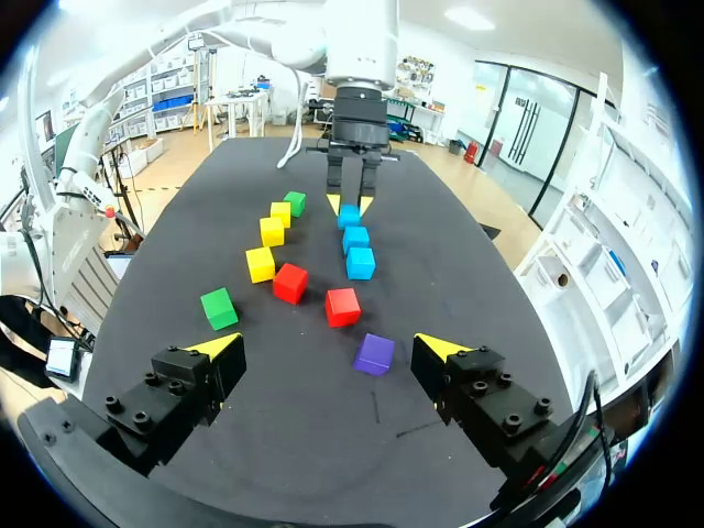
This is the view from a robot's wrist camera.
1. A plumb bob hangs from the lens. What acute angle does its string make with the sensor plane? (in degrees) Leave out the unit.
45
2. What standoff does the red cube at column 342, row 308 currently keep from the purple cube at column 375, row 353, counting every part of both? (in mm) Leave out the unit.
27
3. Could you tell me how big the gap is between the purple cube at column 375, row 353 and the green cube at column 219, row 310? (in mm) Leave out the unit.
126
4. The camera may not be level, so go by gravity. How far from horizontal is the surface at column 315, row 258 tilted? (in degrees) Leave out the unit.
0
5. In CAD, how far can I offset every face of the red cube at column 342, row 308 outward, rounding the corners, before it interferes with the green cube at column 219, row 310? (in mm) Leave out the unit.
96
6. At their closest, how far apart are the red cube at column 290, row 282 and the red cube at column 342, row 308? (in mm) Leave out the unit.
28
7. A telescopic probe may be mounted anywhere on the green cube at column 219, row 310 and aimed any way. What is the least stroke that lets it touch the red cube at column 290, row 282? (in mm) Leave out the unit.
51
